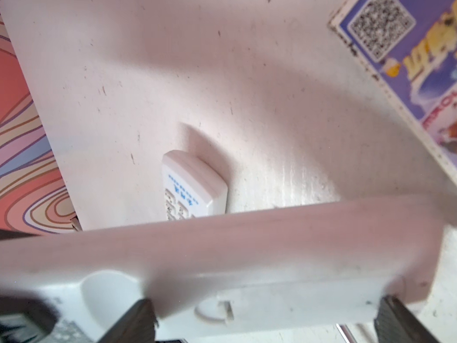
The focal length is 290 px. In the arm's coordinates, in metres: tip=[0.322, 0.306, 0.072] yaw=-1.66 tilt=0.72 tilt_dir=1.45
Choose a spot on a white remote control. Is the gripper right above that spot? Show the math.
White remote control: pixel (227, 247)
Going straight down, the gripper lands at: (269, 307)
Gap right in the image ≈ -0.012 m
Gap up in the image ≈ 0.021 m
Image right, in the arm's axes = (cos(yaw), sin(yaw)) = (cos(-1.66), sin(-1.66)) = (-0.089, -0.996)
Image up, in the arm's axes = (-sin(yaw), cos(yaw)) = (0.996, -0.089)
Move = gap right × image right + gap up × image up = -0.012 × (-0.089, -0.996) + 0.021 × (0.996, -0.089) = (0.022, 0.010) m
Target = tip + move = (0.322, 0.306) + (0.022, 0.010) = (0.344, 0.316) m
Length of the move = √(0.022² + 0.010²) = 0.024 m
Lined up (within 0.02 m)? 0.024 ≥ 0.02, so no
